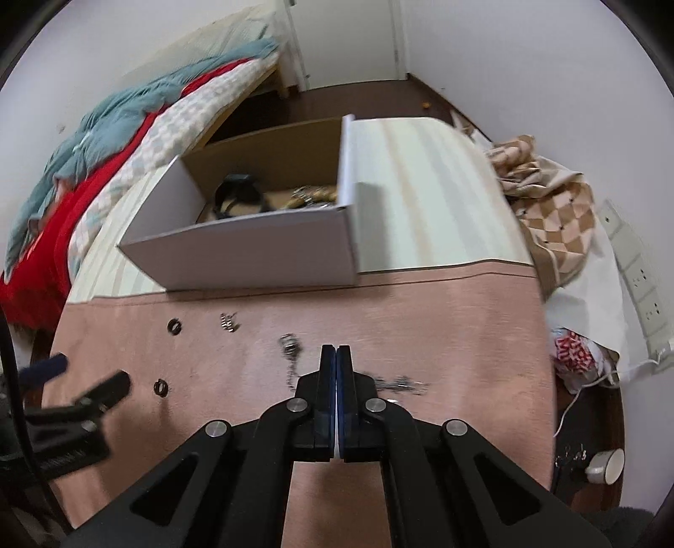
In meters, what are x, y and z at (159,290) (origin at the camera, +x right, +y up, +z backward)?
(-0.171, -0.004, -0.210)

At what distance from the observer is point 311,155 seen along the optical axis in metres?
0.214

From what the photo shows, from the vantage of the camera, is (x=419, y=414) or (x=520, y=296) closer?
(x=419, y=414)

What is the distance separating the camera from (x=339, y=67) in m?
1.612

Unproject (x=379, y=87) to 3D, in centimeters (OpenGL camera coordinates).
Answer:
(35.1, 158.2, -160.3)

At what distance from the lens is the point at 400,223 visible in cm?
20.3

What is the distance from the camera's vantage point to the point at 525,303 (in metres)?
0.151

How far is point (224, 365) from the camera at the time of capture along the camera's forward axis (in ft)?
0.533

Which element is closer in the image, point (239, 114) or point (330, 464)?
point (330, 464)

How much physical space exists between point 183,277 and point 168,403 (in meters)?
0.100

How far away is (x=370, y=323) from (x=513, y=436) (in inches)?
4.73

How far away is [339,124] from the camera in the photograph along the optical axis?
186mm

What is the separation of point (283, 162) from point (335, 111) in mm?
1529

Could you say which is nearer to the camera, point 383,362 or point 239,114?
point 383,362

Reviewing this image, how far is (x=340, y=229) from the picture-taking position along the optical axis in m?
0.132

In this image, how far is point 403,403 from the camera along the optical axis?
13.4 centimetres

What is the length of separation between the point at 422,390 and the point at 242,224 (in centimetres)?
13.7

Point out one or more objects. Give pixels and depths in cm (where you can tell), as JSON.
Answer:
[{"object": "clasp", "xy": [230, 323], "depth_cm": 17.8}, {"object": "chain", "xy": [295, 358]}, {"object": "power strip", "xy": [640, 274]}, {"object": "black band", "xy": [236, 196]}, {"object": "white cable", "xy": [577, 396]}, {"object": "rings", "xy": [160, 387]}]
